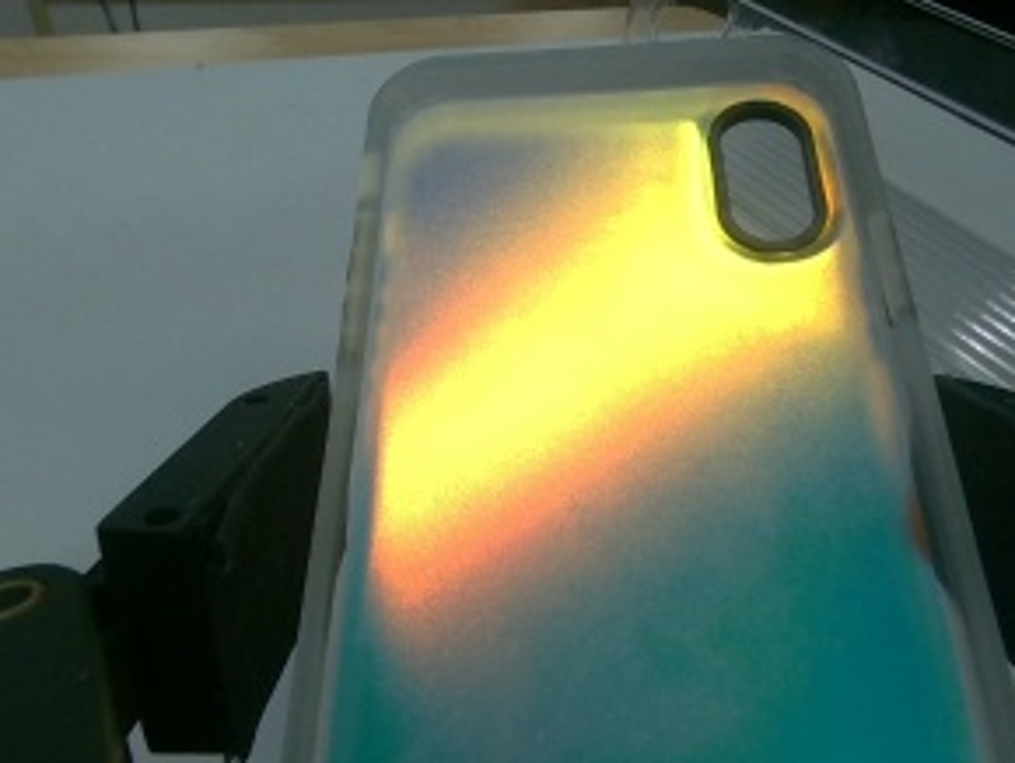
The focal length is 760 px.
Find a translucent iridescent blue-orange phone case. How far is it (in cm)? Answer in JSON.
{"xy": [645, 628], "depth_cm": 7.6}
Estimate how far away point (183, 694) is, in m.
0.070
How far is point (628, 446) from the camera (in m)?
0.084
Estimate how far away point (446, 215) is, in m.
0.096
